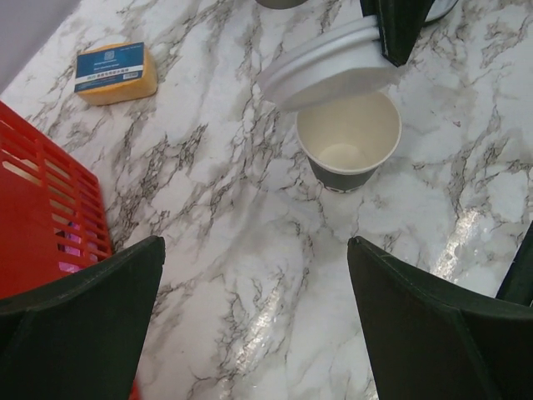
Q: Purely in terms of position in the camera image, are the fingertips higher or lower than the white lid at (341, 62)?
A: lower
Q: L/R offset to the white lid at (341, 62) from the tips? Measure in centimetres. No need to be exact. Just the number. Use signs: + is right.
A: 4
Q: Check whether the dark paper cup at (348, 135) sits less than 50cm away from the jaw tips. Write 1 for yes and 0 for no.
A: 1
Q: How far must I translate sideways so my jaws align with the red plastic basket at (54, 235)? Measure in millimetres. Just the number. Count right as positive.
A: -185
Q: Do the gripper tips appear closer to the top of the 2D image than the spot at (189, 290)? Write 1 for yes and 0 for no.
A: 1
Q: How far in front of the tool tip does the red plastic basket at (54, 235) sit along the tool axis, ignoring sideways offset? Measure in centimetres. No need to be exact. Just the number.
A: 8
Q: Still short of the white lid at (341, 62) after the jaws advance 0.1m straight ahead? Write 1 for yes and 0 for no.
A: 0
